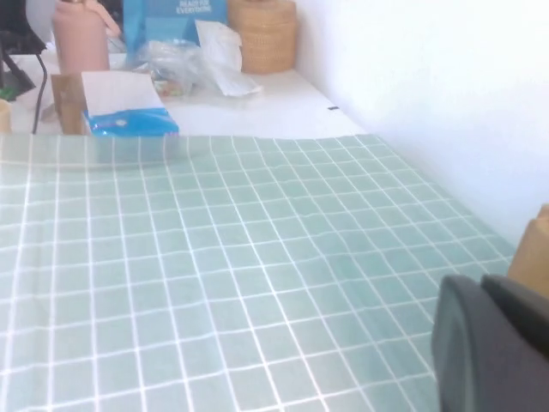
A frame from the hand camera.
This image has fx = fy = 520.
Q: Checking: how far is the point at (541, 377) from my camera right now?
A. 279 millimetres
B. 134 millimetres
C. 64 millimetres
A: C.
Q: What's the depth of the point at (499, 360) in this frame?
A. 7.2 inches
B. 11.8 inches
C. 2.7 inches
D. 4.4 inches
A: C.
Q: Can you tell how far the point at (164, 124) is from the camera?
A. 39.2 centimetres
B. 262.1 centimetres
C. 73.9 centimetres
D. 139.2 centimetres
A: C.
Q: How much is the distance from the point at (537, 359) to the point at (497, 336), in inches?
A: 0.3 inches
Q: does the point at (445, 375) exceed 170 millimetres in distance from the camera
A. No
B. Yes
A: A.
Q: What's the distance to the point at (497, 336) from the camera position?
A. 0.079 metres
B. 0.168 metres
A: A.
